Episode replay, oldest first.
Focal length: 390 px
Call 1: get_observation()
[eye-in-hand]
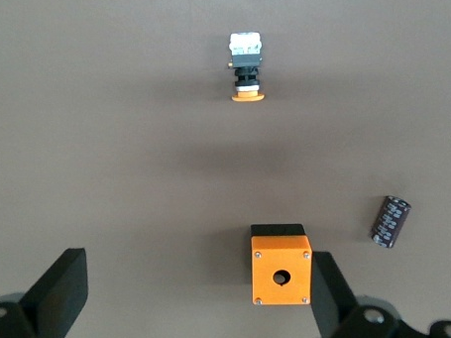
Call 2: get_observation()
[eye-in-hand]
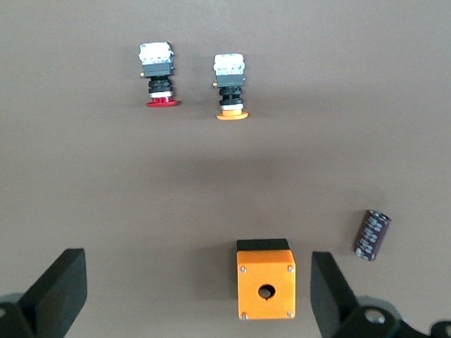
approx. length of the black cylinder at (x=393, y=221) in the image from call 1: 6.6 centimetres.
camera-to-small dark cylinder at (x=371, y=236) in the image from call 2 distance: 51.3 centimetres.
